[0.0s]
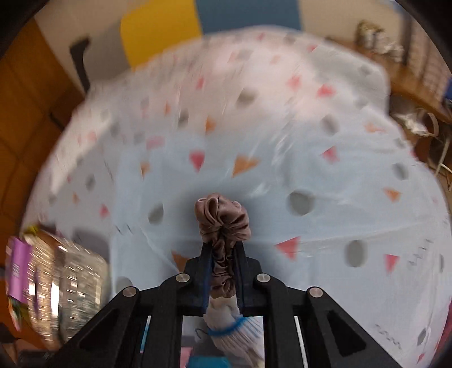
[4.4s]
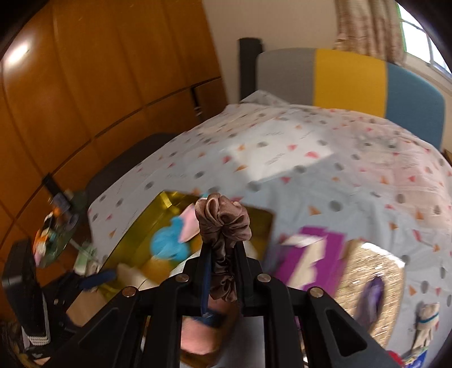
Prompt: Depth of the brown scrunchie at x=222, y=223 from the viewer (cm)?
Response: Its depth is about 10.0 cm.

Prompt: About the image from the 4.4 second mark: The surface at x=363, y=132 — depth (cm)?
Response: 49.5 cm from the camera.

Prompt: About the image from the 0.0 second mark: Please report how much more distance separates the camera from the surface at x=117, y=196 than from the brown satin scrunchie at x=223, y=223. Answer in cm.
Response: Around 14.8 cm deeper.

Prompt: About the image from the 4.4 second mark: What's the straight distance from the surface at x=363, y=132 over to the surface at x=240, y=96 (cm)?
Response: Approximately 86.1 cm.

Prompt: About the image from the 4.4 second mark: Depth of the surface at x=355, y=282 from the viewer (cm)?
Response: Approximately 13.4 cm.

